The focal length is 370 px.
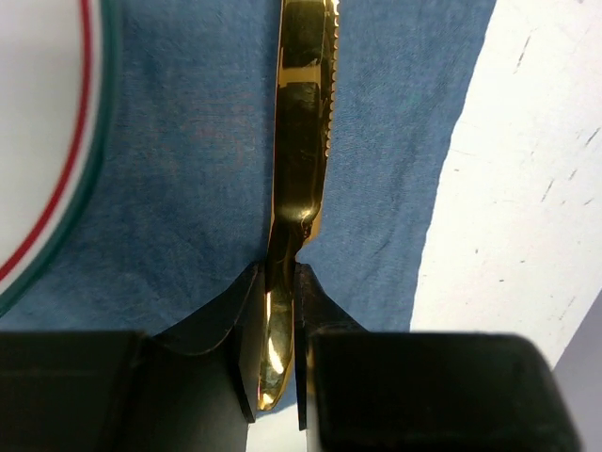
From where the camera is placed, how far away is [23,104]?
0.091 meters

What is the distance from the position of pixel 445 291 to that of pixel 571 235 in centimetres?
13.5

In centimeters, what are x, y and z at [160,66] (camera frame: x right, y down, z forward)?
(-3.8, -4.7, 10.5)

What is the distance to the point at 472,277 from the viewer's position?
242mm

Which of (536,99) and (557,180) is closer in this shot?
(536,99)

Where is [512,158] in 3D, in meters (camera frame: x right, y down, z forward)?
(0.124, -0.040, 0.207)

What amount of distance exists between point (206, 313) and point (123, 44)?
75 millimetres

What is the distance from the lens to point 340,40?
12.7 cm

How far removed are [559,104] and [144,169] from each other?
0.222m

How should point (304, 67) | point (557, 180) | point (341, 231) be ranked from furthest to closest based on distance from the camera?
1. point (557, 180)
2. point (341, 231)
3. point (304, 67)

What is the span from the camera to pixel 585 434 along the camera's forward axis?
0.428 meters

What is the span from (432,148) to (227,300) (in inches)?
4.77

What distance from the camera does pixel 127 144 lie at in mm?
110

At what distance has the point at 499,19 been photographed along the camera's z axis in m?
0.159

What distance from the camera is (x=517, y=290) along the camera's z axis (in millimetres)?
282

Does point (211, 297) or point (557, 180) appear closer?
point (211, 297)

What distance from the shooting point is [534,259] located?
0.894ft

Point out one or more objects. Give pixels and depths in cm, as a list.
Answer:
- knife (304,122): 12.4 cm
- blue cloth (179,208): 12.6 cm
